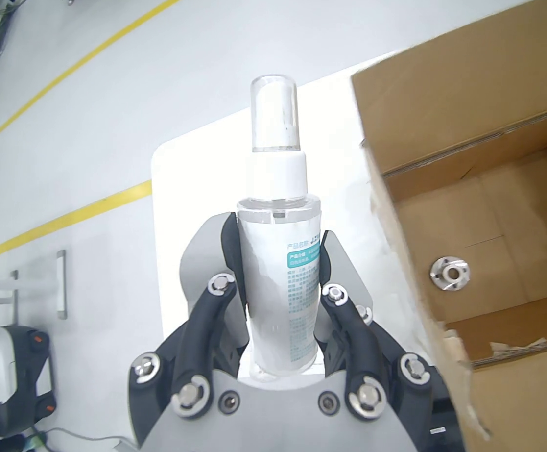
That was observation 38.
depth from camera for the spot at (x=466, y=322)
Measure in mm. 336 mm.
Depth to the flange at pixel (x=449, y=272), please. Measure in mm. 361 mm.
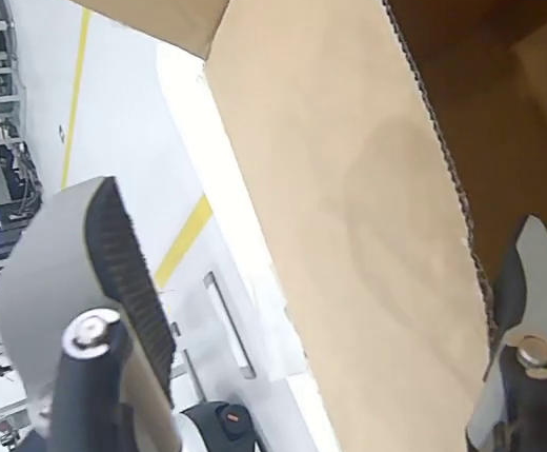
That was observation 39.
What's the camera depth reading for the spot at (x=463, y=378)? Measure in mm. 140 mm.
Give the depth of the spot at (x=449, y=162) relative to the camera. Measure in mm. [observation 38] 292 mm.
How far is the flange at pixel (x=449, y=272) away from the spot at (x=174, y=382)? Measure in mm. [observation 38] 434 mm.
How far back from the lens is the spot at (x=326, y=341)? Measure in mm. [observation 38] 87 mm.
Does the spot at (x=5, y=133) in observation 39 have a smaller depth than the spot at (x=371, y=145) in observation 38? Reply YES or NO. NO.
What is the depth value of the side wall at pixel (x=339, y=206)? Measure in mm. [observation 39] 172 mm.
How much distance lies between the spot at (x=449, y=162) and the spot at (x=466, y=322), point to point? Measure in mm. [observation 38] 248 mm.
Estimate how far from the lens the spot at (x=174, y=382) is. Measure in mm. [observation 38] 63 mm.
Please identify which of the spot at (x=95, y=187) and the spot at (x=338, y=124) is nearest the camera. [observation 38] The spot at (x=338, y=124).
